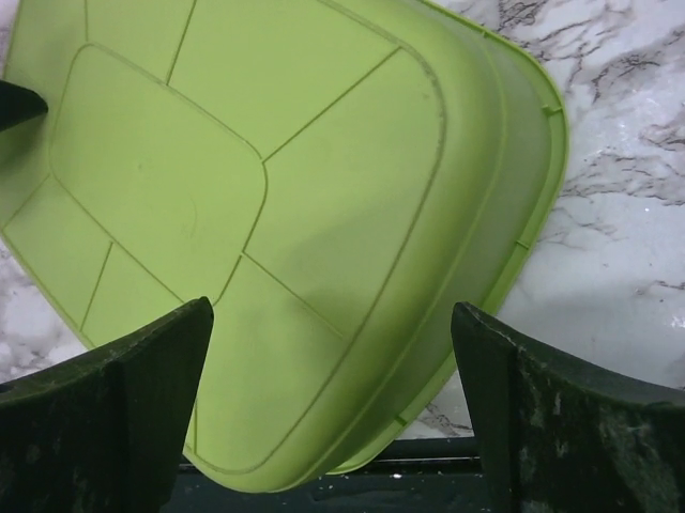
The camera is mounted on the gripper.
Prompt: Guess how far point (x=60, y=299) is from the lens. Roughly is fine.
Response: 10 in

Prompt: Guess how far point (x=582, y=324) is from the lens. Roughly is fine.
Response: 8 in

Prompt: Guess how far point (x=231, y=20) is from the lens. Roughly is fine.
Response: 7 in

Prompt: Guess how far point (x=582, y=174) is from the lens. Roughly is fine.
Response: 8 in

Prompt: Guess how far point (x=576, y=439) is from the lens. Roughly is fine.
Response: 3 in

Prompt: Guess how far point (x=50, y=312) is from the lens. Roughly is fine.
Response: 16 in

